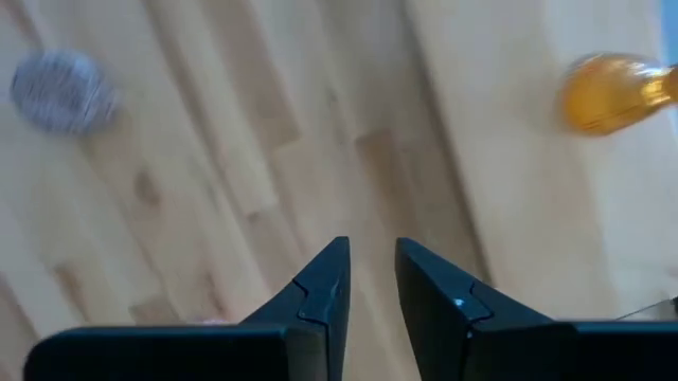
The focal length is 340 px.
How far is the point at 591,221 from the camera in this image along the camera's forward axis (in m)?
0.313

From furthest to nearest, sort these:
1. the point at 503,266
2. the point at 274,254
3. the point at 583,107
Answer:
the point at 274,254 > the point at 503,266 > the point at 583,107

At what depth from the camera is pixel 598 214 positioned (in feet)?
1.023

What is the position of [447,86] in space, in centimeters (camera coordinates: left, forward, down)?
(-8.3, 28.0, -8.6)

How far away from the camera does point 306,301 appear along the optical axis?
0.065m

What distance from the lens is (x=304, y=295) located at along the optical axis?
0.067m

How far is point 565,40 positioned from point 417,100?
0.127 metres

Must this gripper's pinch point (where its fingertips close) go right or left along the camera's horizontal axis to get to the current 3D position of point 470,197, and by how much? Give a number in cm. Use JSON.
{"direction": "right", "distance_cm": 9.8}

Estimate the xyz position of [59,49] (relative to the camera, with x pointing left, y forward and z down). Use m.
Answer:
(0.245, 0.290, -0.122)

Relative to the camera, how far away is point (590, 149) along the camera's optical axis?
0.300 m

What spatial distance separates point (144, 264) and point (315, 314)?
1.090 ft

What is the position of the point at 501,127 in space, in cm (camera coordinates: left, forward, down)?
(-13.2, 29.0, -5.4)

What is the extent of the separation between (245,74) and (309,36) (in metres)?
0.067

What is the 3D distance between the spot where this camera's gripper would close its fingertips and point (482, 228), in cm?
22.5

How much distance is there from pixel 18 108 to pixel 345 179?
0.265 meters

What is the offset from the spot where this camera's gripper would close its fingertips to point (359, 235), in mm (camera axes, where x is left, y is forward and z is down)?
(-3, 234, 25)

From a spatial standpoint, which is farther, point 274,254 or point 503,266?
point 274,254

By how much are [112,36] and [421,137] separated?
0.287 metres

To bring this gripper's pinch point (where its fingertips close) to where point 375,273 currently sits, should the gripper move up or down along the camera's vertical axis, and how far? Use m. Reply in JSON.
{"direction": "down", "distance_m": 0.066}

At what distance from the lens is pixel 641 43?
0.284 metres

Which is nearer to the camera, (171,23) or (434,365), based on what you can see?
(434,365)

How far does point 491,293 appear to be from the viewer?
0.223 feet

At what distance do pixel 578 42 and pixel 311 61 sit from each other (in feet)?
0.739

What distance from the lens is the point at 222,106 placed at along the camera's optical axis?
310mm

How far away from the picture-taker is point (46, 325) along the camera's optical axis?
331 millimetres

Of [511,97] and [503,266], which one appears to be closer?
[511,97]

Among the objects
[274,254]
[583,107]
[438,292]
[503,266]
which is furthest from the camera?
[274,254]
